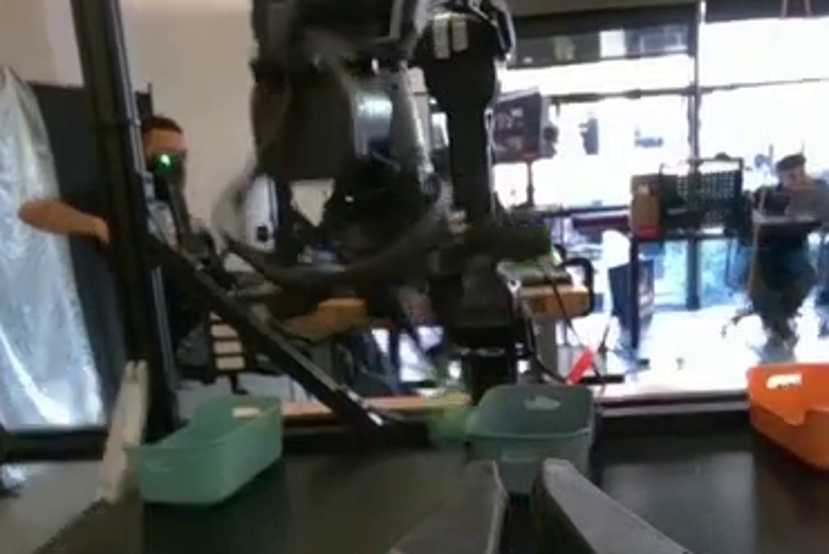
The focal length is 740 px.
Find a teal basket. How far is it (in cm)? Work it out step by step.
Pixel: (205, 460)
Opposite edges: (145, 496), (280, 409)
Span in pixels = sqrt((280 - 145)^2 + (496 - 409)^2) = 161 px
True span: about 15.0 cm
Distance = focal length * true span / span in pixels = 740 * 15.0 / 161 = 68.9 cm
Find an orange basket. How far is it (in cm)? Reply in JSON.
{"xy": [827, 411], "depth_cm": 60.7}
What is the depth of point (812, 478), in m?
0.61
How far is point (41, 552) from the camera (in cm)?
57.5
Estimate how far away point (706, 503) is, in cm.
57.7
